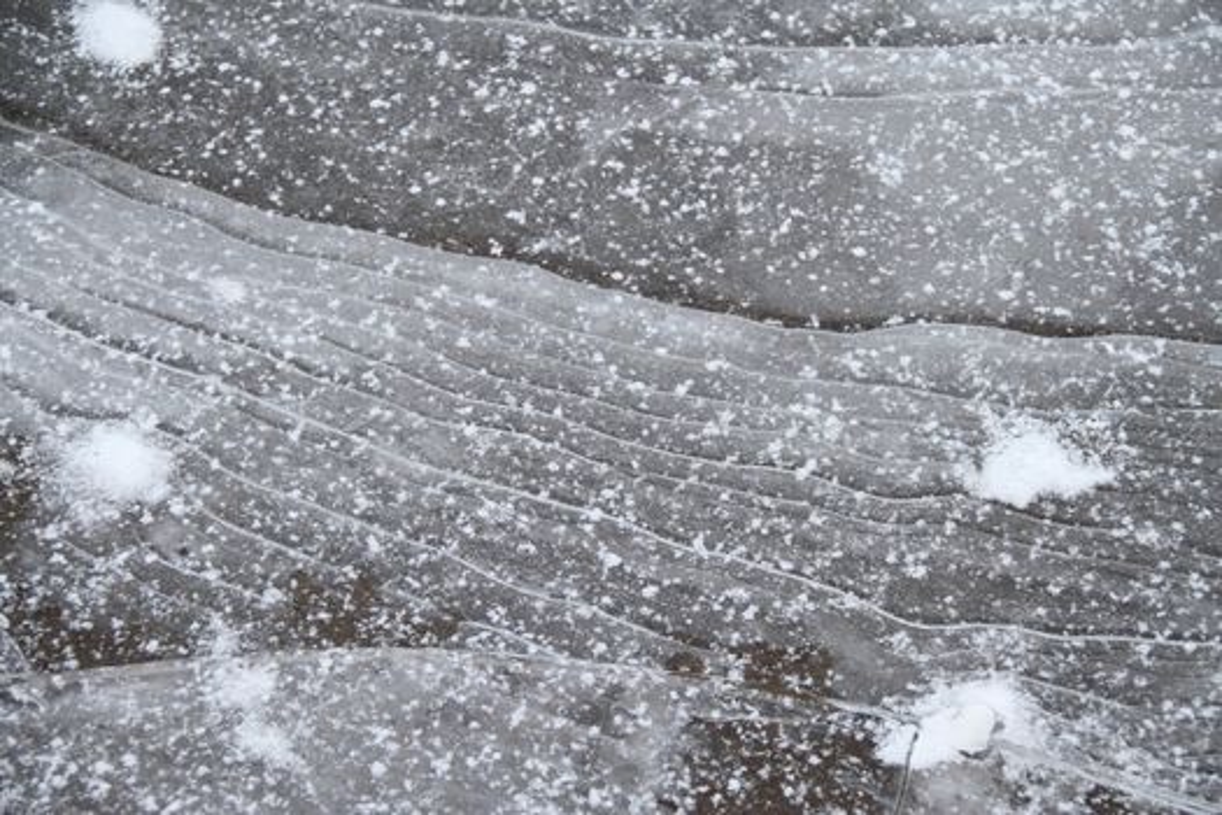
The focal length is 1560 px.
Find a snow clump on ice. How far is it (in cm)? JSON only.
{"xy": [960, 725], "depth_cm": 76.6}
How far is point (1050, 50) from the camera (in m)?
0.871
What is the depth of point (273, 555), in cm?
81.0
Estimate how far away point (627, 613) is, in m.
0.795
